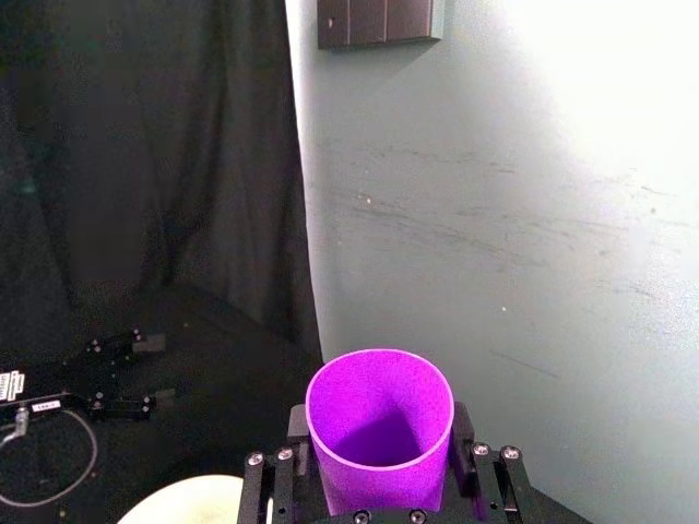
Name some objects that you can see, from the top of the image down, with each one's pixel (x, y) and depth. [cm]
black curtain: [146, 145]; 81.9 cm
white plate: [210, 499]; 36.2 cm

